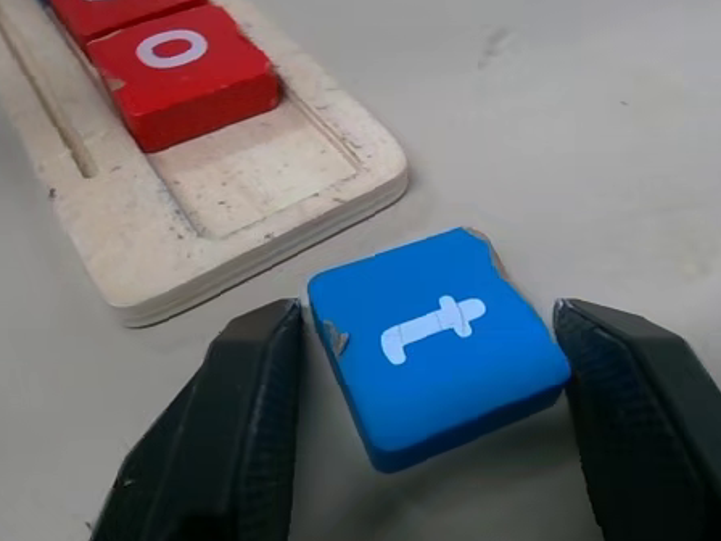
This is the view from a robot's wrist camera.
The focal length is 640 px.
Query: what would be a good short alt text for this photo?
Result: blue letter tile between black gripper fingers
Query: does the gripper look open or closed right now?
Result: it's partly open, with its fingers on either side of a blue tile.
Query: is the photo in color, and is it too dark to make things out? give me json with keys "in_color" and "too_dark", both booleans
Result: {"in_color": true, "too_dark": false}
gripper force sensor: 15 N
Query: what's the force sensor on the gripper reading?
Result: 15 N
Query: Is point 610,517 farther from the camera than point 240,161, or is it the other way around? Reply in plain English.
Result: Point 240,161, it's more distant.
